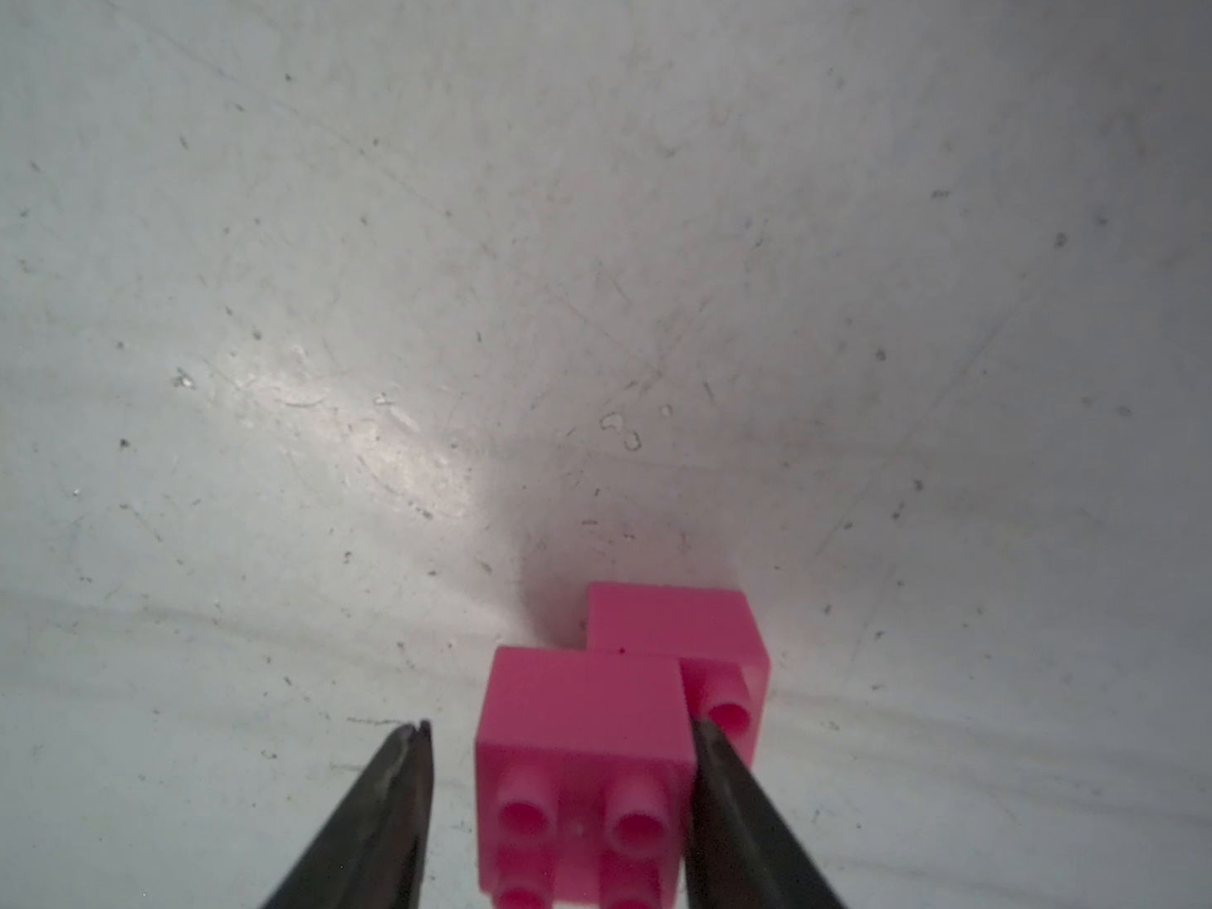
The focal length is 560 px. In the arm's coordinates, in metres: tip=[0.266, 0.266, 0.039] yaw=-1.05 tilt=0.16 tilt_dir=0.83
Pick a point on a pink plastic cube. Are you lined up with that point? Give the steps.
Pink plastic cube: at (585, 740)
Where the gripper would land: (557, 756)
Gap right in the image ~ 0.004 m
Gap up in the image ~ 0.014 m
Image right, in the arm's axes = (cos(yaw), sin(yaw)) = (cos(-1.05), sin(-1.05)) = (0.498, -0.867)
Image up, in the arm's axes = (-sin(yaw), cos(yaw)) = (0.867, 0.498)
Move = gap right * image right + gap up * image up = 0.004 * (0.498, -0.867) + 0.014 * (0.867, 0.498) = (0.014, 0.004) m
New position = tip + move = (0.266, 0.266) + (0.014, 0.004) = (0.280, 0.270) m
Distance to move = sqrt(0.014**2 + 0.004**2) = 0.015 m
Lined up (within 0.02 m)? 0.015 < 0.02, so yes
